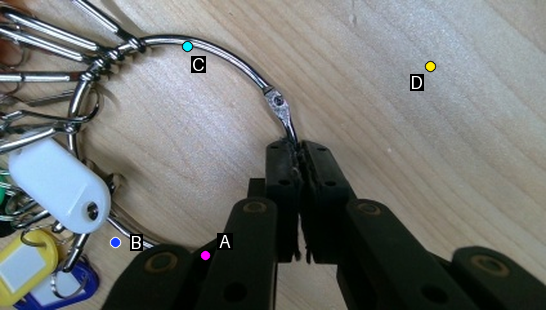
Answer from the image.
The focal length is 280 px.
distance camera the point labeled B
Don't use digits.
five inches

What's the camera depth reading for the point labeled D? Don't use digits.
four inches

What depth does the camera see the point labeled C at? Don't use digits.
four inches

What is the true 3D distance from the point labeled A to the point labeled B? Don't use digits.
three inches

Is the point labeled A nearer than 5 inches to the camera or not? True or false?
true

